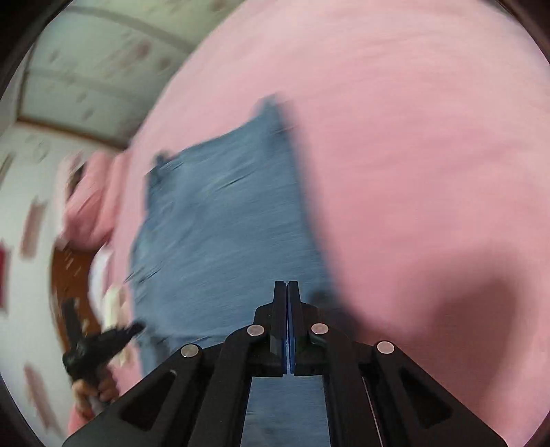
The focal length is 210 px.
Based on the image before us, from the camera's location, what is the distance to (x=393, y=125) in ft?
0.404

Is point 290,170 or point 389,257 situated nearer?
point 389,257

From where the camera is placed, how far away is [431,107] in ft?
0.342

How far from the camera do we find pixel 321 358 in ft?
0.227

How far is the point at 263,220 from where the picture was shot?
178 mm

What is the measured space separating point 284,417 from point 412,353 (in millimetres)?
117

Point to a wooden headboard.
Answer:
[65,275]

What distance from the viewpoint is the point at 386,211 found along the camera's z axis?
12.0 cm

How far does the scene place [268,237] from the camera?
0.566 feet

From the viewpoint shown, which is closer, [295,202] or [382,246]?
[382,246]

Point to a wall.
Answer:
(86, 69)

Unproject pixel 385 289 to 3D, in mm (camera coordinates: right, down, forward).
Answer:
(64, 33, 113)

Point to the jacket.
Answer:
(223, 224)

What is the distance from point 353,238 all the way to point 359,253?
1.1cm

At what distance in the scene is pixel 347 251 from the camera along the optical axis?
0.437 feet

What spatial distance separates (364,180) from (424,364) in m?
0.129

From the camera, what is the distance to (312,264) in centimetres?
14.7

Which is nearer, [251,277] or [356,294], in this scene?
[356,294]

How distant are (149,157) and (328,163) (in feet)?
1.906

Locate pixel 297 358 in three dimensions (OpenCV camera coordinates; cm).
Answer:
(0.7, 4.6, 6.9)
